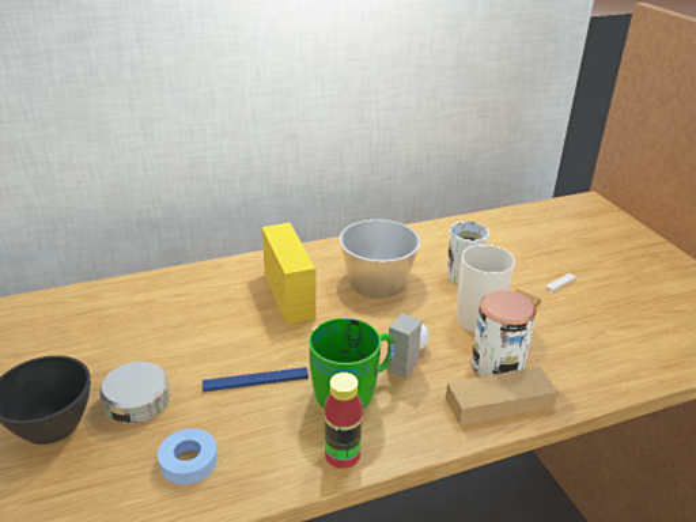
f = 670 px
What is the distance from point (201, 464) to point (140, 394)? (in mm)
132

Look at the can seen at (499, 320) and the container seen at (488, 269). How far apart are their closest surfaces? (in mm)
32

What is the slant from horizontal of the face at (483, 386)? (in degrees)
0

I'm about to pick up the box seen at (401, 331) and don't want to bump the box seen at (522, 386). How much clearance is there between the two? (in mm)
63

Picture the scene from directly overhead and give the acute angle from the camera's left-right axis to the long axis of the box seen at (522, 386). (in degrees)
15

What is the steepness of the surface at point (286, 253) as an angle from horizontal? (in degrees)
0

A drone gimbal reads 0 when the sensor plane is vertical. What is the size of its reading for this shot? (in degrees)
33

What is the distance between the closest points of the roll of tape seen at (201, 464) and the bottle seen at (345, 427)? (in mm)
128

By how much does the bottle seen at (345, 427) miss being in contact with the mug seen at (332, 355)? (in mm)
35

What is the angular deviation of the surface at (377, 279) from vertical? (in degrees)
13

